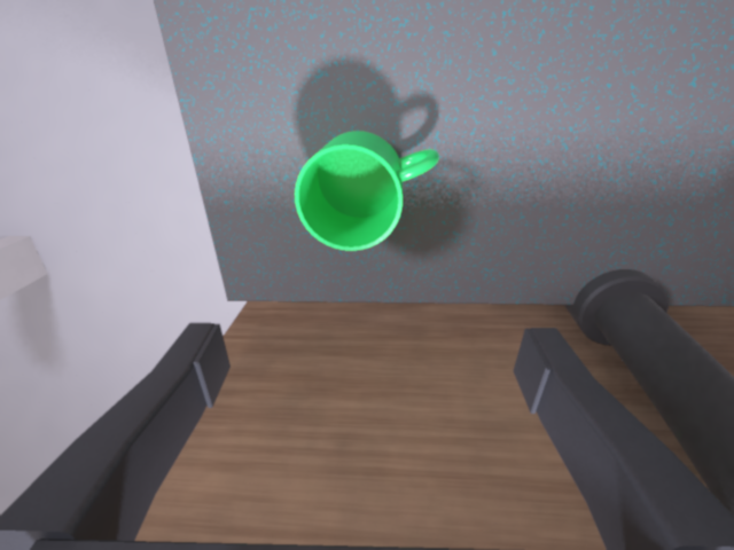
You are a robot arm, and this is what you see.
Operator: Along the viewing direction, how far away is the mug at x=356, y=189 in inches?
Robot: 15.5
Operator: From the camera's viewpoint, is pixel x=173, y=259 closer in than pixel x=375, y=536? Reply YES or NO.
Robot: NO.
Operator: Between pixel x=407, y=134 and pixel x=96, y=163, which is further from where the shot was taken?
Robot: pixel x=96, y=163
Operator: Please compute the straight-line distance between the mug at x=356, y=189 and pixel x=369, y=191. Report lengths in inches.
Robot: 0.6
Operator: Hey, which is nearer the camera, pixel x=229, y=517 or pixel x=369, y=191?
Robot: pixel x=229, y=517
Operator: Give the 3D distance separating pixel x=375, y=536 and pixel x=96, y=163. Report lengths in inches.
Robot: 63.8
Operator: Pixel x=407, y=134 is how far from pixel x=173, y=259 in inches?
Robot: 57.3
